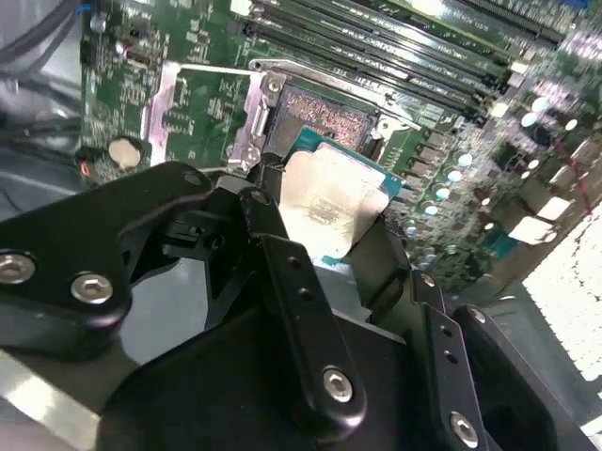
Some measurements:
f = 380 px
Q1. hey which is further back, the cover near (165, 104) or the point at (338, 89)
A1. The point at (338, 89).

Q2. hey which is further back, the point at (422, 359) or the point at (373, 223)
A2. The point at (373, 223).

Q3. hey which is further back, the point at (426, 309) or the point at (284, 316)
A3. The point at (426, 309).

